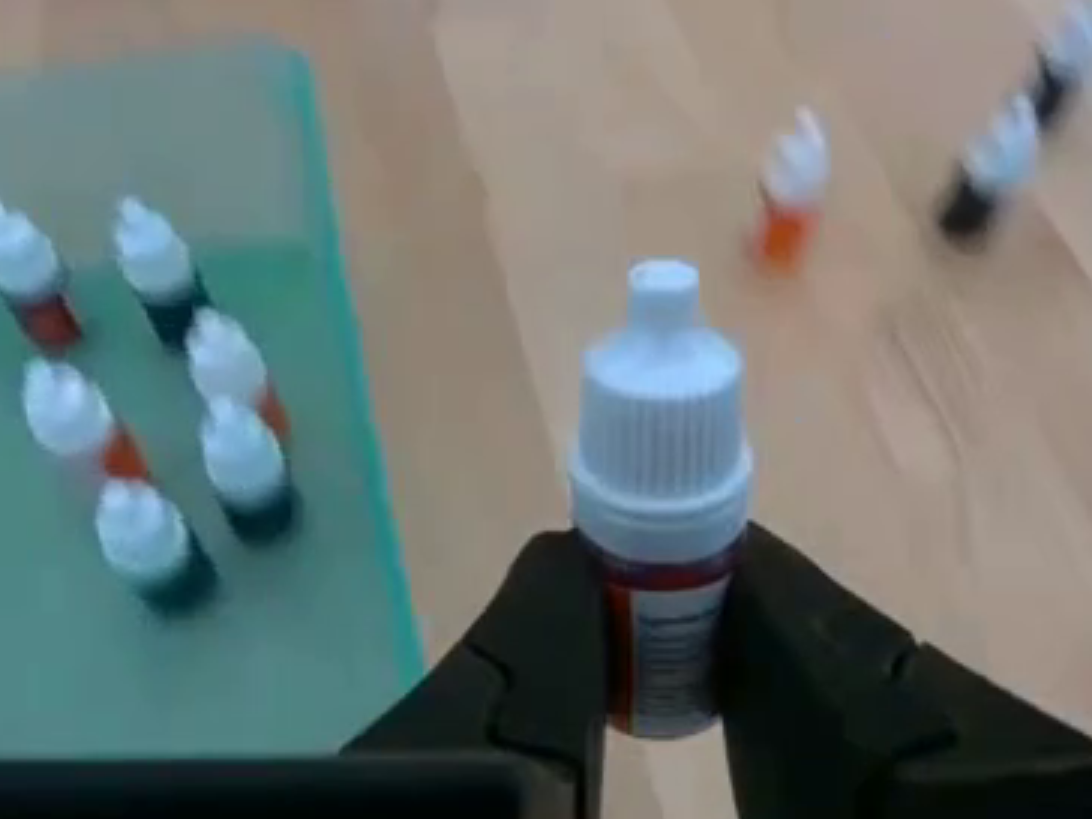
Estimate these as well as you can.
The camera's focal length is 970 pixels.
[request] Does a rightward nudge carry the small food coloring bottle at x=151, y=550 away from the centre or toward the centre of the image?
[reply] toward the centre
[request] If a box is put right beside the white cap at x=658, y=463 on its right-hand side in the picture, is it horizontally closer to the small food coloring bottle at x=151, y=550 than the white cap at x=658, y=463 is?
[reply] no
